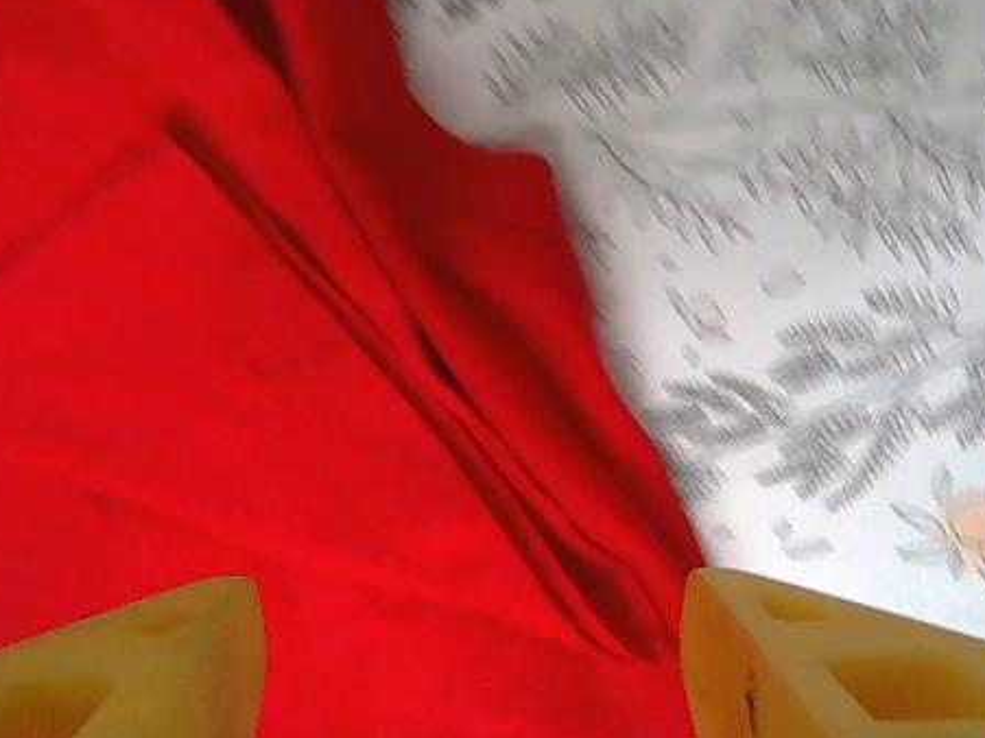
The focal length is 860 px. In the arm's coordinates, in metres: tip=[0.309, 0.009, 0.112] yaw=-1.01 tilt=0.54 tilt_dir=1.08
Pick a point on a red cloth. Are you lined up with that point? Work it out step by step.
Red cloth: pixel (138, 311)
Where the gripper would land: (595, 460)
Offset right in the image ~ -0.112 m
Offset up in the image ~ 0.035 m
Image right, in the arm's axes = (cos(yaw), sin(yaw)) = (cos(-1.01), sin(-1.01)) = (0.532, -0.847)
Image up, in the arm's axes = (-sin(yaw), cos(yaw)) = (0.847, 0.532)
Move = offset right * image right + offset up * image up = -0.112 * (0.532, -0.847) + 0.035 * (0.847, 0.532) = (-0.030, 0.113) m
Goal = tip + move = (0.309, 0.009) + (-0.030, 0.113) = (0.279, 0.122) m
Length of the move = sqrt((-0.030)**2 + 0.113**2) = 0.117 m
Lined up (within 0.02 m)? 0.117 >= 0.02, so no
